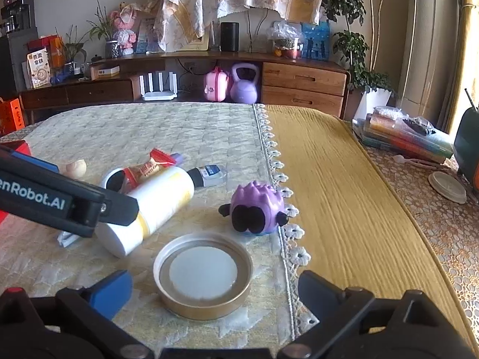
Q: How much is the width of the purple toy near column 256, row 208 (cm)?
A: Something like 5.4 cm.
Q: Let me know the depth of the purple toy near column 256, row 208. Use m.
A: Depth: 0.243 m.
